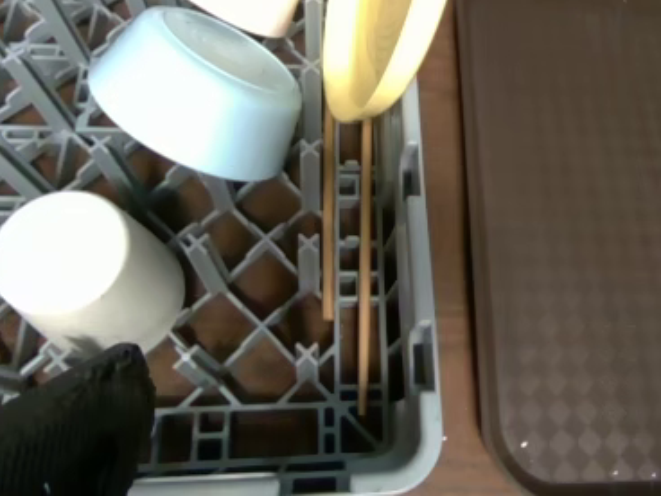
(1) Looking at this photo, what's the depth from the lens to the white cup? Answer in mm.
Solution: 255 millimetres.
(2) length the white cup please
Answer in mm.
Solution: 100 millimetres.
